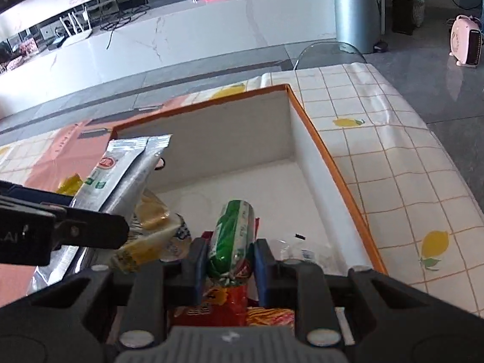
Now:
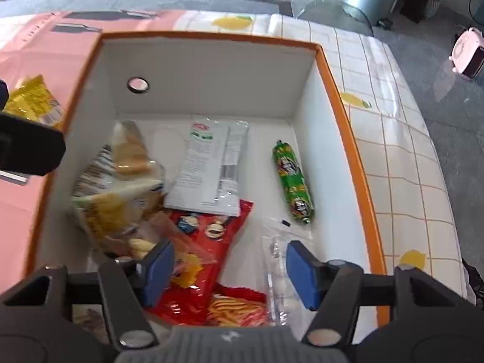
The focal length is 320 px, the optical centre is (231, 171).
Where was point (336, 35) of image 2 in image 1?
[321, 73]
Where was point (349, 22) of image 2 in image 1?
[346, 57]
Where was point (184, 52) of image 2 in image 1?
[182, 125]
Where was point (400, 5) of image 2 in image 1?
[390, 23]
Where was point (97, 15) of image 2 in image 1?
[114, 117]
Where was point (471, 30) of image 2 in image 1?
[458, 18]
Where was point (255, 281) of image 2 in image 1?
hidden
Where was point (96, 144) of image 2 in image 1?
[130, 216]
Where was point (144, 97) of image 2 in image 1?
[164, 172]
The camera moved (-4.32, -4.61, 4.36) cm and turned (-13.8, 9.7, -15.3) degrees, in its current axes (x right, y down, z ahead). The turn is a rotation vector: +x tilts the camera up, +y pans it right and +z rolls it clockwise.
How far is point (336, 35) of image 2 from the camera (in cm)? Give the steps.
In image 1: (321, 73)
Lens distortion: too large to triangulate
Depth by eye ≈ 50.3 cm
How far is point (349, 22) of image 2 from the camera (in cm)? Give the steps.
In image 1: (346, 57)
Lens distortion: too large to triangulate
Depth by eye ≈ 133.5 cm
